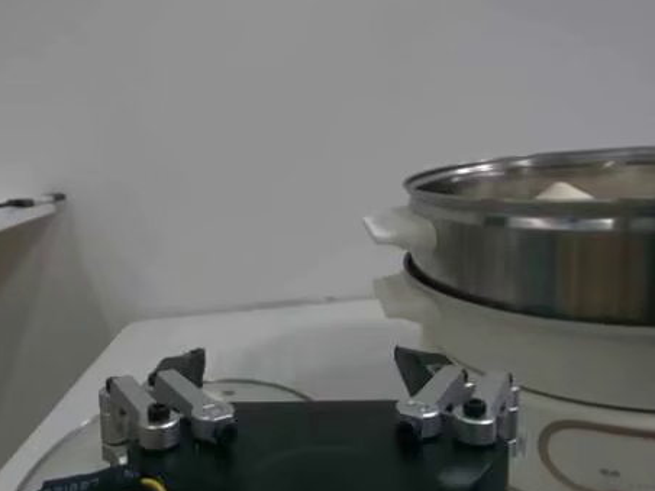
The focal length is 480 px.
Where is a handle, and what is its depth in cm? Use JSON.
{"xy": [399, 228], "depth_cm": 35.8}
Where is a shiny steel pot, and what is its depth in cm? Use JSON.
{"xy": [622, 258], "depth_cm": 25.4}
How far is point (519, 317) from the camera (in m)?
0.289
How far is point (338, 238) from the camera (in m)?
0.750
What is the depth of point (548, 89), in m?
0.681
